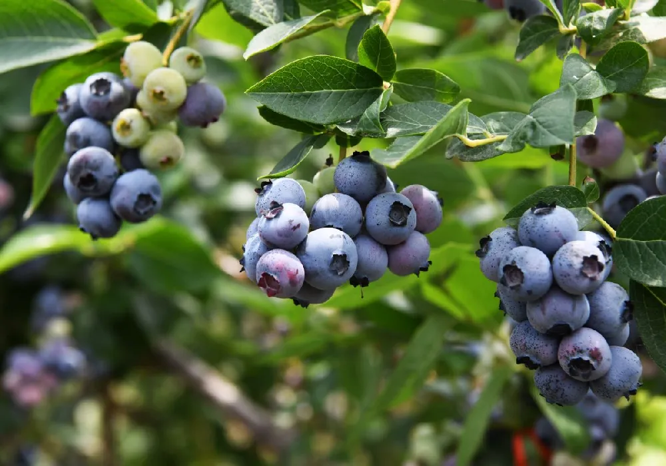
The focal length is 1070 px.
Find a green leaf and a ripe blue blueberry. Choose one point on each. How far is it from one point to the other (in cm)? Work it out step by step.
Green leaf: pixel (320, 90), depth ~ 28.3 cm
Ripe blue blueberry: pixel (547, 228), depth ~ 25.9 cm
Difference in the image plane ~ 6.6 cm
Depth difference = 28.3 - 25.9 = 2.4 cm
Distance = sqrt(difference in the image plane**2 + depth difference**2) = sqrt(6.6**2 + 2.4**2) = 7.0 cm
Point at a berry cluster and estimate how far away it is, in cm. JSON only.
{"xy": [338, 231], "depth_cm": 26.5}
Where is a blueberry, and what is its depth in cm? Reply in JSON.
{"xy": [558, 312], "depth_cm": 25.7}
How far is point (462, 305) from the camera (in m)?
0.423
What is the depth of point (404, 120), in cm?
27.7
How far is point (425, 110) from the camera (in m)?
0.277
